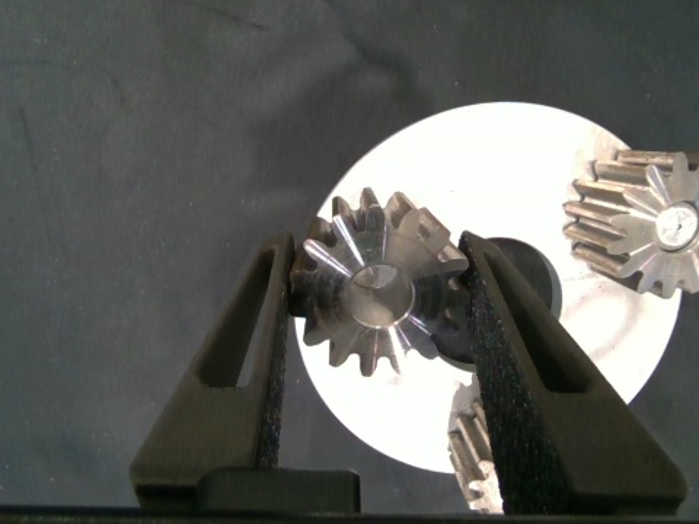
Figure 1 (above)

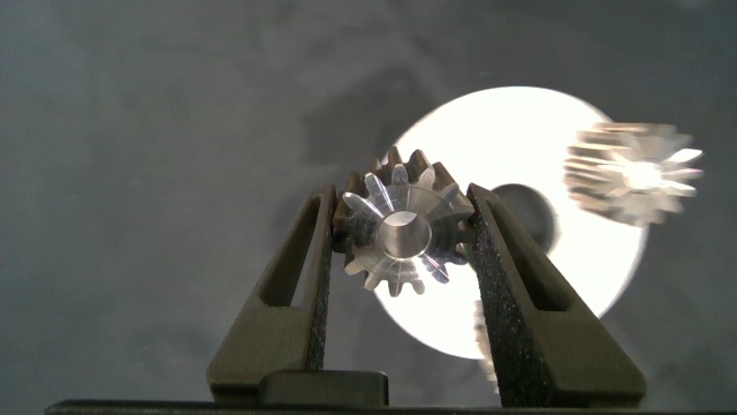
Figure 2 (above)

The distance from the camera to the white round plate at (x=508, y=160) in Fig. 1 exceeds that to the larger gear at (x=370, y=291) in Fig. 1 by 1.9 inches.
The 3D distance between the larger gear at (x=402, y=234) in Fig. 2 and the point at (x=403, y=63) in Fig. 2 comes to 3.8 inches.
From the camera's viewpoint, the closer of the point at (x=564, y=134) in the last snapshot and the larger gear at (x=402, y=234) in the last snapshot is the larger gear at (x=402, y=234) in the last snapshot.
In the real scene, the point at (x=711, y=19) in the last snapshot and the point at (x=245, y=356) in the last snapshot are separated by 9.5 inches, point to point.
